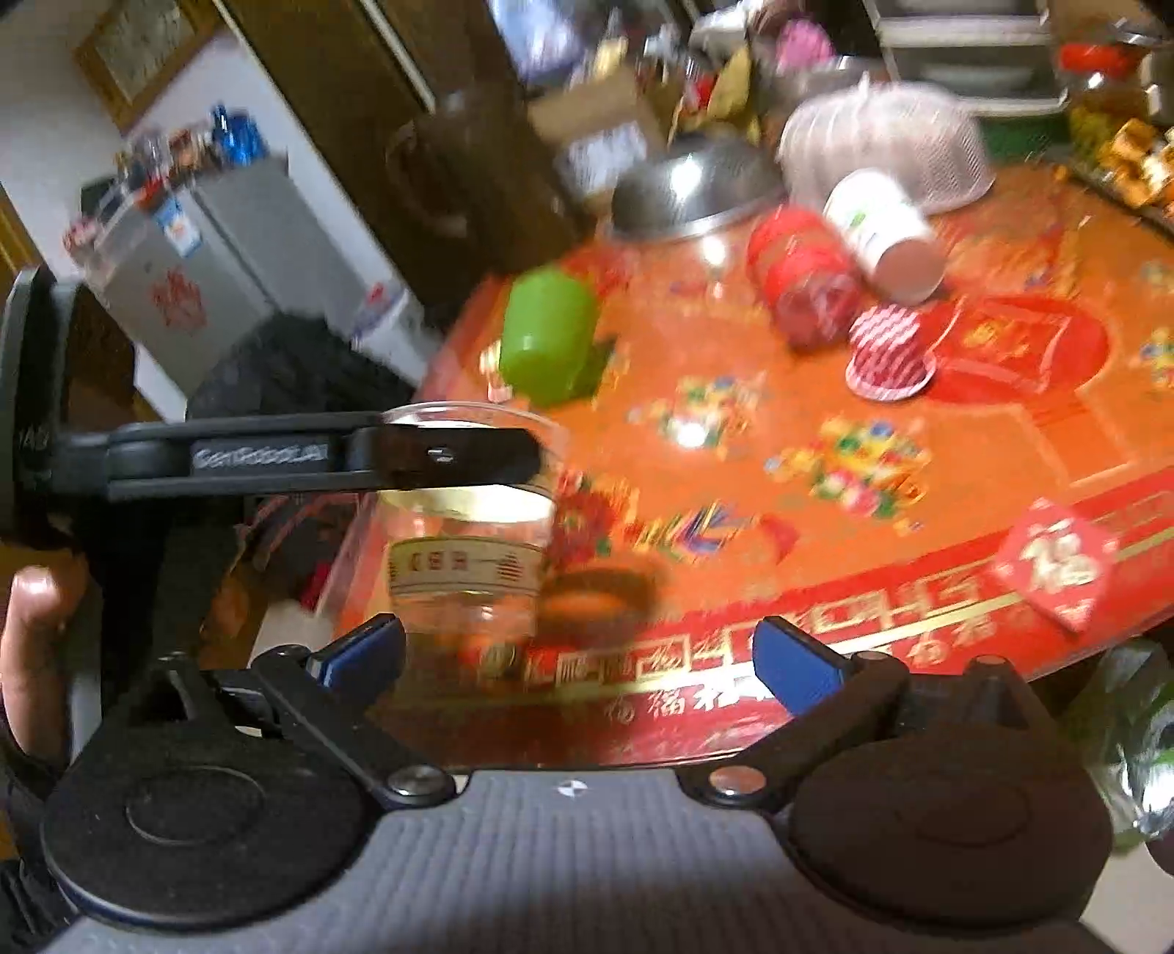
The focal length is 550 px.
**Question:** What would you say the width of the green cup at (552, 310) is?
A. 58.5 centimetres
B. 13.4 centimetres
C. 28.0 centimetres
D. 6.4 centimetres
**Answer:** D.

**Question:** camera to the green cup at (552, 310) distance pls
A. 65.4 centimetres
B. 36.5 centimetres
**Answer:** B.

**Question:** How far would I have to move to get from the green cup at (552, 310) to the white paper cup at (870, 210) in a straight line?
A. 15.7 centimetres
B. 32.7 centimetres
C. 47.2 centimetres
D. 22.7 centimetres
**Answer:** D.

